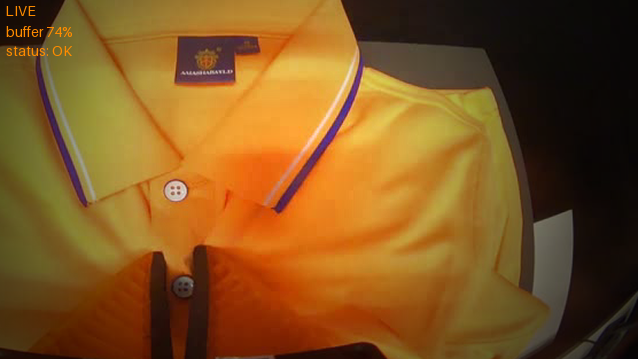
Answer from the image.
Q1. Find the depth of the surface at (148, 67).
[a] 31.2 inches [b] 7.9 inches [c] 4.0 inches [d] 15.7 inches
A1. b

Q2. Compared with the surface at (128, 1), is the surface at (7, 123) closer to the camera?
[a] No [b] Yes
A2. b

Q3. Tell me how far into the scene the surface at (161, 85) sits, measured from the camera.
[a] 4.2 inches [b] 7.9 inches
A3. b

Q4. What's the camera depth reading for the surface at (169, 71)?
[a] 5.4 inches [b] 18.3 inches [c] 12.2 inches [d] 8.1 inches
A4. d

